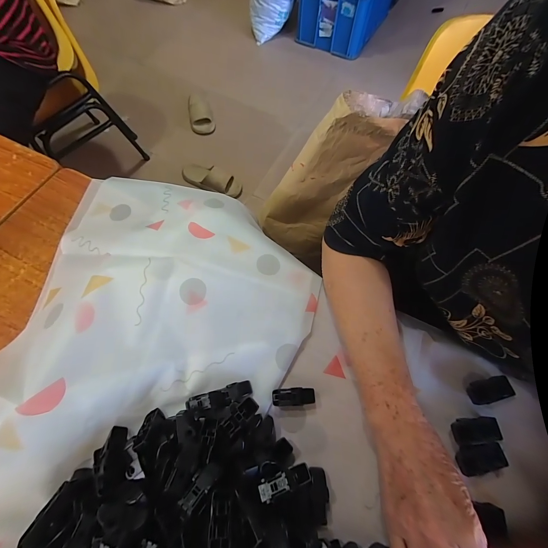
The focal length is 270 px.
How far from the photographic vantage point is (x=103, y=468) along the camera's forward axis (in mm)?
250

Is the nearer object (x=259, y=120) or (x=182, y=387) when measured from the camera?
(x=182, y=387)

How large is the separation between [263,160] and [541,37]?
50.45 inches

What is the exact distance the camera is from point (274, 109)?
1.346 m

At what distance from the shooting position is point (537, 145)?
0.177 metres

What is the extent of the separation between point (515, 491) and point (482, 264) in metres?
0.237

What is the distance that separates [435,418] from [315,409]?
135 mm

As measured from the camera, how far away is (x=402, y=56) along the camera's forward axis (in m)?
1.423

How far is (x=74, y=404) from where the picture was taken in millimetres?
262

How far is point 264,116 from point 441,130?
1328 mm

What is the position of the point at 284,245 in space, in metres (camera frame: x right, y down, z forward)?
(0.025, -0.064, 0.609)

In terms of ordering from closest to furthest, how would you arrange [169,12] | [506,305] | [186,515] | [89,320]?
[186,515] → [506,305] → [89,320] → [169,12]

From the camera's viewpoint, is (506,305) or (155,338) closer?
(506,305)

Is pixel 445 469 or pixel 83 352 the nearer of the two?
pixel 445 469

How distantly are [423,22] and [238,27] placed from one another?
42.84 inches

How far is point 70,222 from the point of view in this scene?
0.398 m

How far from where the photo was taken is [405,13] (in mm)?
1471

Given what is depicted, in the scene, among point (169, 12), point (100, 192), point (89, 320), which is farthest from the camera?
point (169, 12)

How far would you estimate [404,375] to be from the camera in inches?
10.89

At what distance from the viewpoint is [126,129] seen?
1044mm

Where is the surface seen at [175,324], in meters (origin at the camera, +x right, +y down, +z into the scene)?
(-0.114, 0.058, 0.311)

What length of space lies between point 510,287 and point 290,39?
1805mm

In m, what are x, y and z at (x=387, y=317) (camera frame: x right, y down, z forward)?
(0.127, 0.049, 0.300)
